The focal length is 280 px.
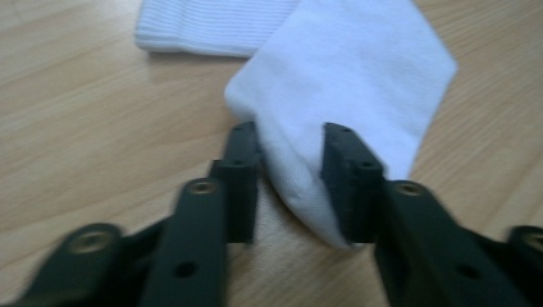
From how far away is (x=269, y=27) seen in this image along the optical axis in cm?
14.0

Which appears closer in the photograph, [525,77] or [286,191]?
[286,191]

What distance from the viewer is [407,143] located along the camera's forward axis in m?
0.117

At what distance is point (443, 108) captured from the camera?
0.131 meters

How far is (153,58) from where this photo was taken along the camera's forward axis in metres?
0.134

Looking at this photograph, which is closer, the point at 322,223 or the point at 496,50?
the point at 322,223

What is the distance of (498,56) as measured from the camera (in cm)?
14.9

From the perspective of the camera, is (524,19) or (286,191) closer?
(286,191)

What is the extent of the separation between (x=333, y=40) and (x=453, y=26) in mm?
83

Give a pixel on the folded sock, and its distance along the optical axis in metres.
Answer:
(346, 96), 0.113 metres

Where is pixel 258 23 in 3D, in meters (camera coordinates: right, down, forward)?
(-0.007, -0.067, 0.141)

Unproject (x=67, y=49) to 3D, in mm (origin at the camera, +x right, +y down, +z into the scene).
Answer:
(-99, -51, 134)

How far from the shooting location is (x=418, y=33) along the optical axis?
0.136m

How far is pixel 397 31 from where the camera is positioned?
13.5 cm

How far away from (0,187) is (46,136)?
0.078 feet

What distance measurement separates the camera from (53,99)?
121 mm

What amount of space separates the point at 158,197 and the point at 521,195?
146mm

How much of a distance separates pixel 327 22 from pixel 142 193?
0.113 m
